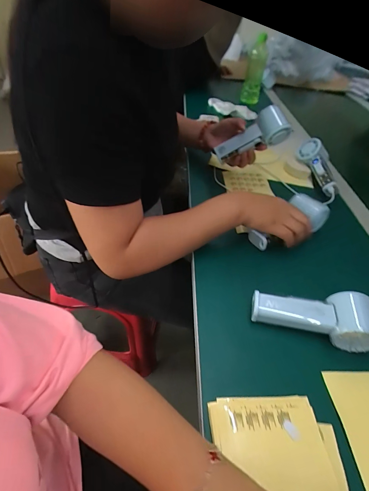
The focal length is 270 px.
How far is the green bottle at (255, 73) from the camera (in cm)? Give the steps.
Endpoints: (263, 32), (247, 105)
Physical size ≈ 26.1 cm
Size in the image = √((263 - 247)² + (105 - 32)²) = 75 px
Depth = focal length × physical size / size in the image = 270 × 26.1 / 75 = 94.0 cm
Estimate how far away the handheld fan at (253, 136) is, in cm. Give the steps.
Endpoints: (218, 160), (284, 116)
Physical size ≈ 16.0 cm
Size in the image = √((284 - 218)² + (160 - 116)²) = 79 px
Depth = focal length × physical size / size in the image = 270 × 16.0 / 79 = 54.7 cm
